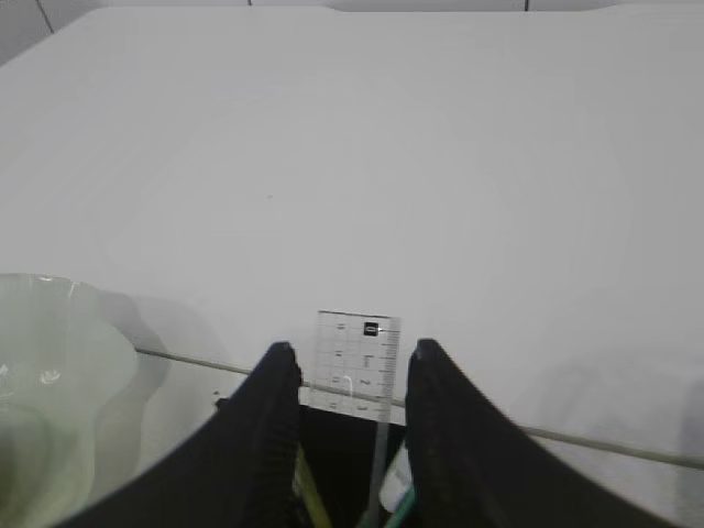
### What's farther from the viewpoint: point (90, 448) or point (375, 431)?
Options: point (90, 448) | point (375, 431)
point (90, 448)

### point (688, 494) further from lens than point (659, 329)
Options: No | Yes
No

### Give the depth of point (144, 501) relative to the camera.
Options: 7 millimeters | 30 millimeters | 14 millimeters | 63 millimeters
63 millimeters

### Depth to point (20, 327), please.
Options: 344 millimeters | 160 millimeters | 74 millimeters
344 millimeters

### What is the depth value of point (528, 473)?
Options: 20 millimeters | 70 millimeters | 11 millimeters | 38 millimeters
70 millimeters

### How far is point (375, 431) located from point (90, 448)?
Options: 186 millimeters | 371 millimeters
186 millimeters

